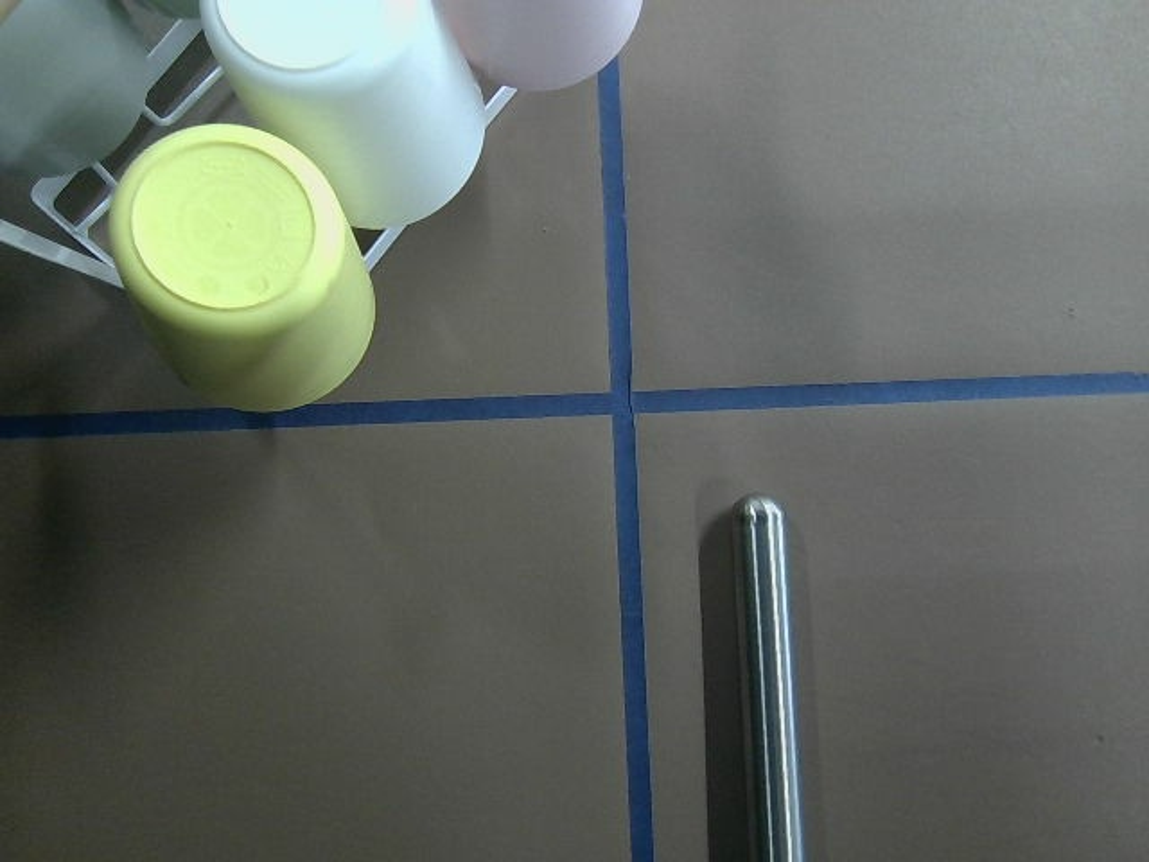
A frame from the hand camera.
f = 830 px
If a grasp were aimed at the exact centre of this view, on which side of the yellow cup would the gripper close, left or right?
right

If air were blown at the yellow cup from the photo's middle outward, which way would the yellow cup be pushed, right or left?
left

